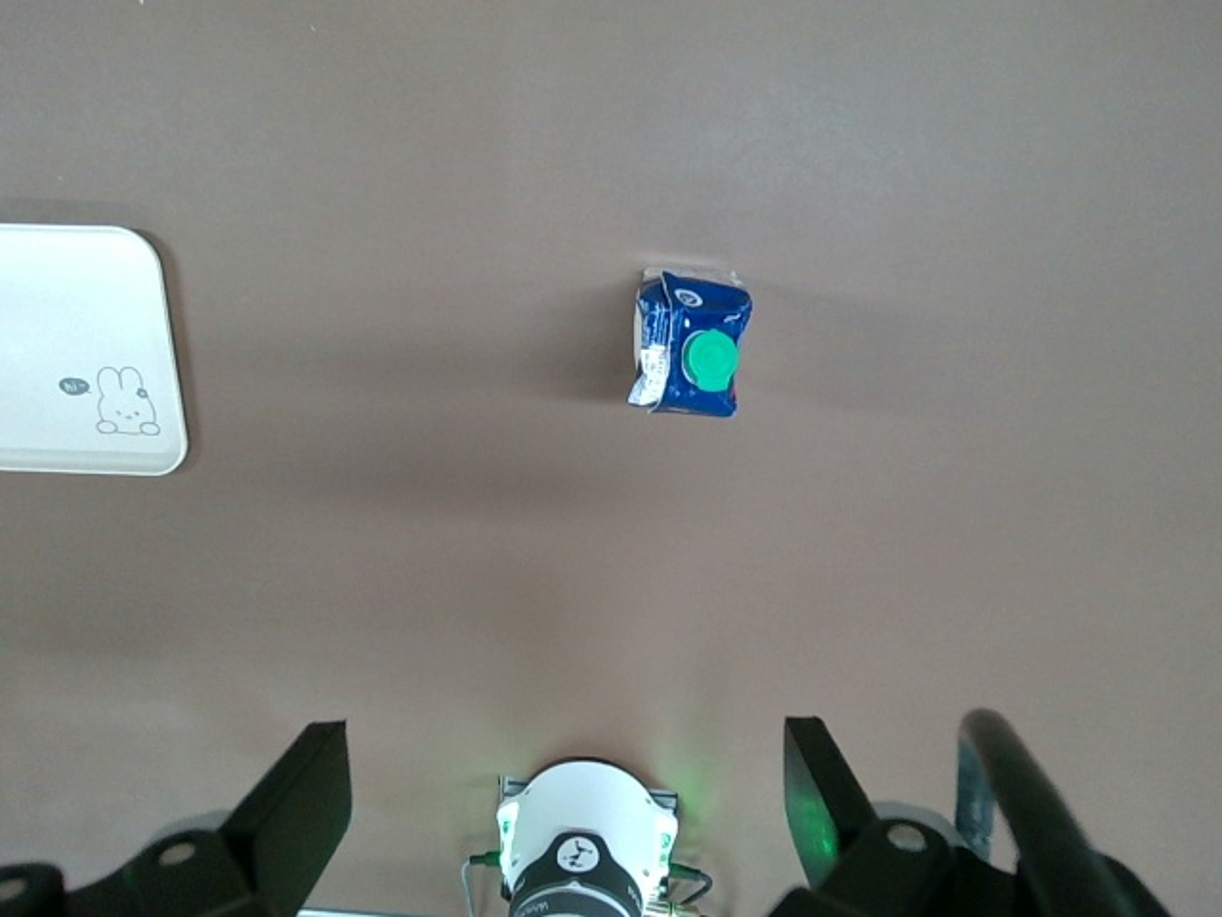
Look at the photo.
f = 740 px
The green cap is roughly 1.3 inches across.
